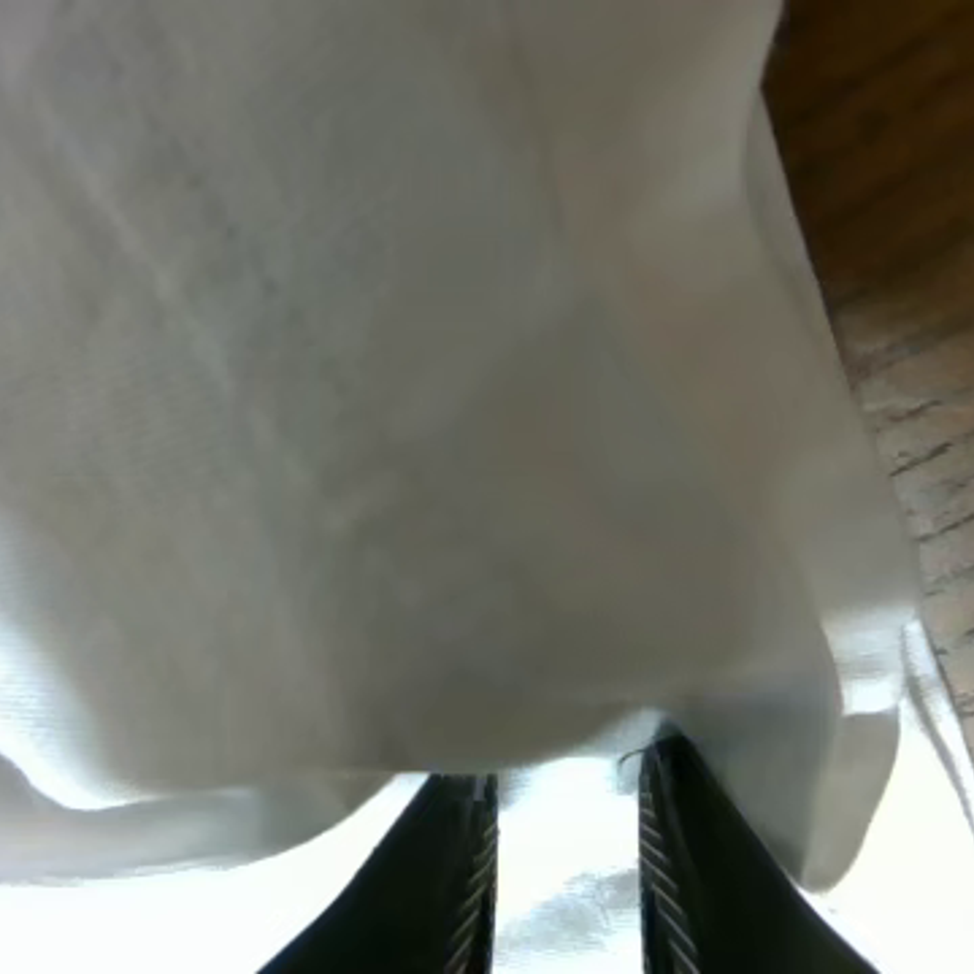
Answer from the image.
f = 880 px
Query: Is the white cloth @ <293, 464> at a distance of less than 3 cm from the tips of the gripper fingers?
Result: no
